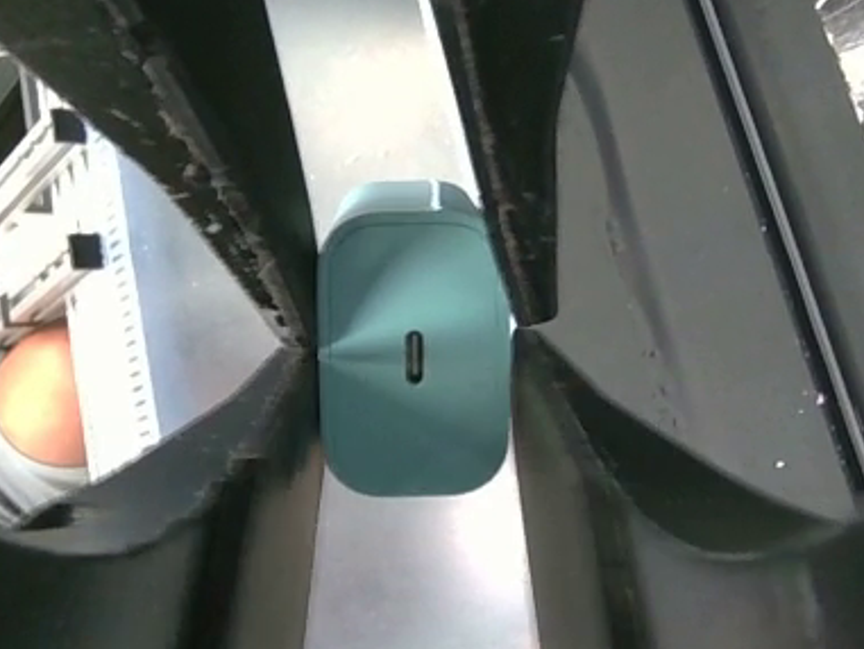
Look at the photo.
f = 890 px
> what is distance of the small teal-blue cube-shaped plug to the camera
No need to be exact.
13 centimetres
